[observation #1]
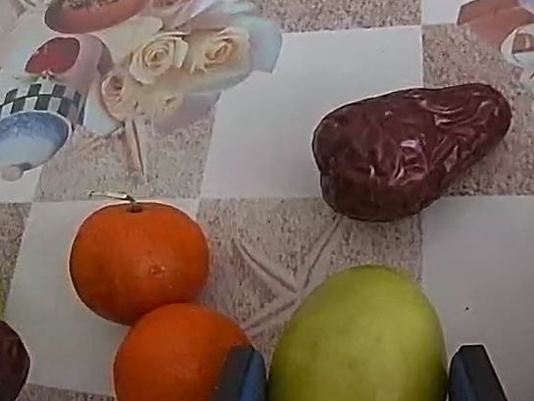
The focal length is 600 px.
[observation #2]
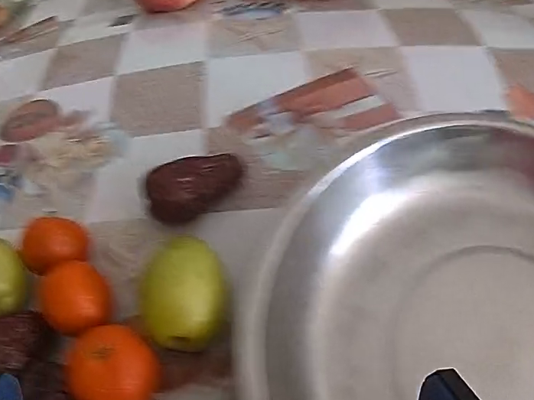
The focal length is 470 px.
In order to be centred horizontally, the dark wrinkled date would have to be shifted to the right.
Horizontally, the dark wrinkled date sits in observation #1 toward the right.
